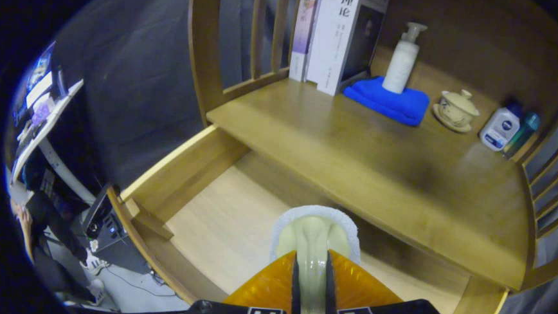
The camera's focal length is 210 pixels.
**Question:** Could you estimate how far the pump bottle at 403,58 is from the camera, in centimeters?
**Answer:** 29.1 centimeters

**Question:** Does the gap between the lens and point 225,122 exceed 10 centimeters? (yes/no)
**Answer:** yes

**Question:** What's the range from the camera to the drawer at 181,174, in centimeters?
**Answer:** 27.7 centimeters

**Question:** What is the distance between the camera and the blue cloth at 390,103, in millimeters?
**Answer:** 292 millimeters

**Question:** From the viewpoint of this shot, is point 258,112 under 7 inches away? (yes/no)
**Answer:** no

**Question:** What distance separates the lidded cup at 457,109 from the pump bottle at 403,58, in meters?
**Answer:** 0.147 meters

